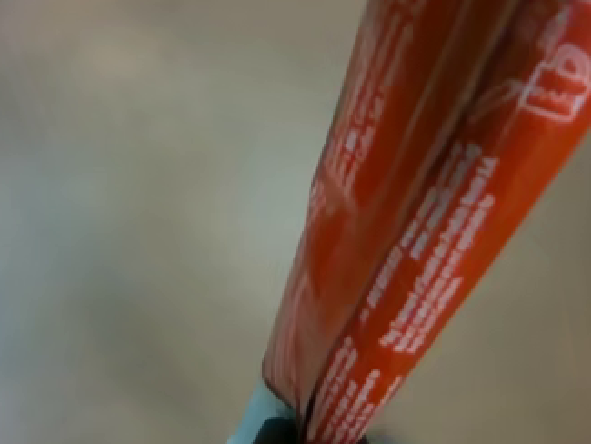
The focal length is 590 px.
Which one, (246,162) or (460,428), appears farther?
(460,428)

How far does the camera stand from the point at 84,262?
281mm

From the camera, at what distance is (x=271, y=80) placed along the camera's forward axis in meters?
0.295

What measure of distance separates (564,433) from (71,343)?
0.279 meters

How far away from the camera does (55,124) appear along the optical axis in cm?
27.6

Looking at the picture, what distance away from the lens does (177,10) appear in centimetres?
28.5

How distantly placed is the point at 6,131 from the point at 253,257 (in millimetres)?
127

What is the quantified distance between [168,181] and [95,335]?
0.081 metres

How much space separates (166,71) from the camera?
0.285 meters

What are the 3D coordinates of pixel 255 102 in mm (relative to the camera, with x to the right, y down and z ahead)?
(-19, -59, 294)

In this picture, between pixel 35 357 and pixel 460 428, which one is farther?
pixel 460 428

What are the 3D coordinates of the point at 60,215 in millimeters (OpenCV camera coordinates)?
(-108, -3, 278)

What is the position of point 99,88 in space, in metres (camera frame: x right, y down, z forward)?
(-0.091, -0.062, 0.279)

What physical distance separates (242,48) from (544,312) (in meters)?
0.221

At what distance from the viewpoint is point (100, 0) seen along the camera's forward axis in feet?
0.913

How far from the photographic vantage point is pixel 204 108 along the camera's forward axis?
0.289 metres

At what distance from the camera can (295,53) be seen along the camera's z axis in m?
0.297

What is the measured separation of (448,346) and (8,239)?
0.228 metres

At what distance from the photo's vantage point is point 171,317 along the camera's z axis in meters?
0.290

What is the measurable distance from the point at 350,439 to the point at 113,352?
0.756ft

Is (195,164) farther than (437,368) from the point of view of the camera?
No
